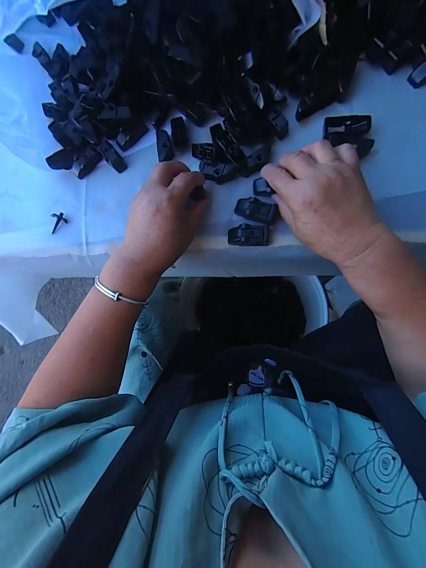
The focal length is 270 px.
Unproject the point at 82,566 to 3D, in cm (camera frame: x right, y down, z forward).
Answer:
(-6.8, 14.7, 13.6)

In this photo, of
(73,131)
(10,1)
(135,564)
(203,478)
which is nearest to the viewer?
(135,564)

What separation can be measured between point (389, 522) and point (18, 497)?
0.252 metres

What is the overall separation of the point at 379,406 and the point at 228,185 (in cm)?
28.6

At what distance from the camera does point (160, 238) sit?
0.280 metres

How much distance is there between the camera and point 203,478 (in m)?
0.199

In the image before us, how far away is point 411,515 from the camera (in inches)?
6.36

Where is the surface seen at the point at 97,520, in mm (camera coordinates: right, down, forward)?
(-68, 139, 154)

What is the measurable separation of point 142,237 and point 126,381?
252mm

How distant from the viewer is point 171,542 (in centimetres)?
15.9

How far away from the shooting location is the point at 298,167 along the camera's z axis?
0.892 ft

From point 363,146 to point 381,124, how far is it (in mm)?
46

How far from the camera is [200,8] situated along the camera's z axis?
0.313 metres

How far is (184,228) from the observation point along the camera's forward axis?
0.970 ft

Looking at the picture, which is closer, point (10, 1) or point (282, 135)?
point (10, 1)

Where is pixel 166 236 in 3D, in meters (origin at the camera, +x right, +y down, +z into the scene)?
(-0.049, -0.050, 0.281)

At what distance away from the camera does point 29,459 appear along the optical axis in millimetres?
205

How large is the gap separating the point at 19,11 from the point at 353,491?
0.475 metres

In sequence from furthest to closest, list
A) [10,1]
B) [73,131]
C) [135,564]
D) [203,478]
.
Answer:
[73,131] → [10,1] → [203,478] → [135,564]

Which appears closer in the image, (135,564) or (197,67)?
(135,564)

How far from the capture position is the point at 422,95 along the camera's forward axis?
1.056 feet

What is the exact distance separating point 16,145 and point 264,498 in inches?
18.33
